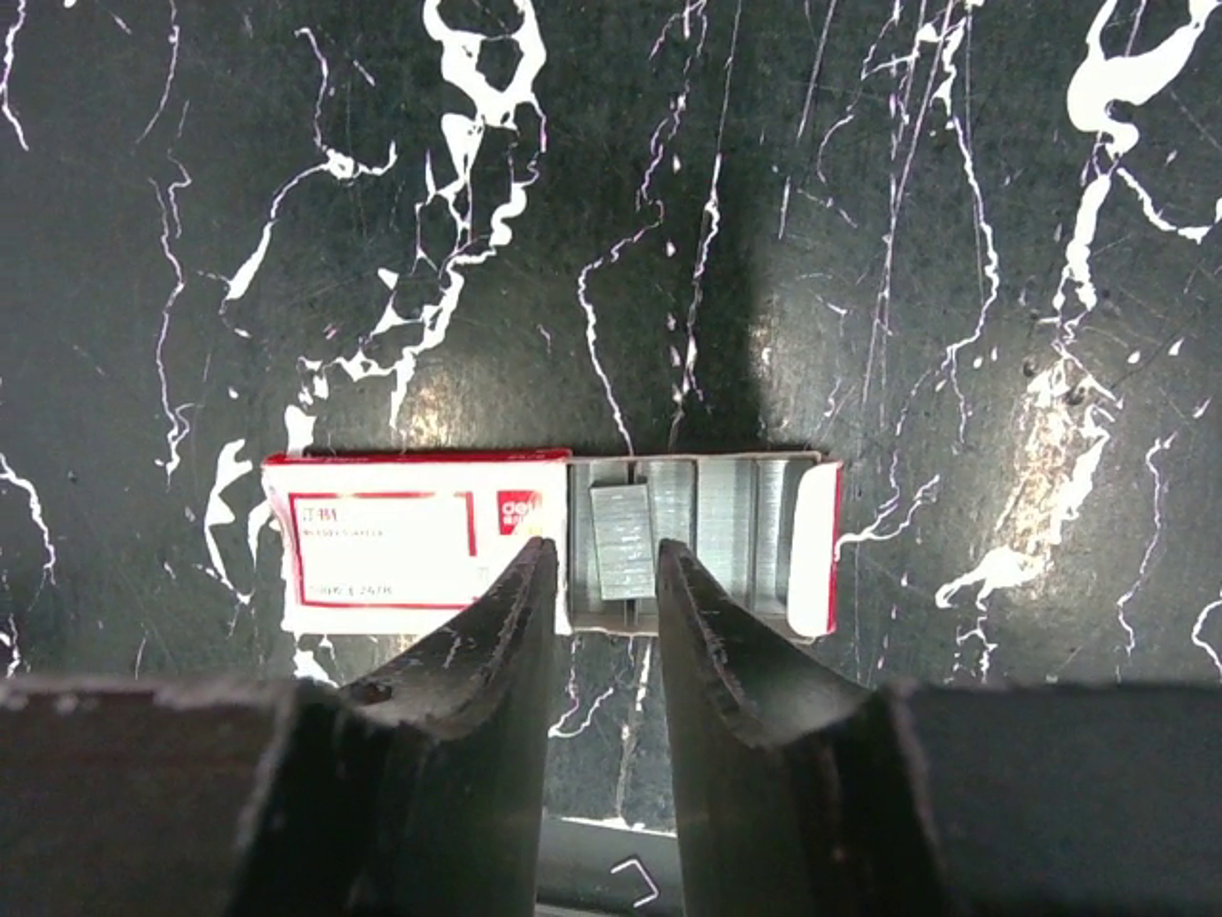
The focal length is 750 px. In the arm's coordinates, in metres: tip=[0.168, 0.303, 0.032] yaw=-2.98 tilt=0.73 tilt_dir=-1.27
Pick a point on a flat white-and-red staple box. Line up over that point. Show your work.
Flat white-and-red staple box: at (411, 537)
Spot straight below the gripper: (618, 545)
Gap right in the picture ≈ -0.045 m
Gap up in the picture ≈ 0.002 m
Picture right, in the arm's axes = (cos(yaw), sin(yaw)) = (cos(-2.98), sin(-2.98)) = (-0.987, -0.161)
Picture up, in the arm's axes = (-sin(yaw), cos(yaw)) = (0.161, -0.987)
Move = gap right × picture right + gap up × picture up = -0.045 × (-0.987, -0.161) + 0.002 × (0.161, -0.987) = (0.045, 0.005) m
Goal = tip + move = (0.168, 0.303) + (0.045, 0.005) = (0.213, 0.308) m
Distance to move = √(0.045² + 0.005²) = 0.045 m
Already lined up (within 0.02 m)? 0.045 ≥ 0.02, so no
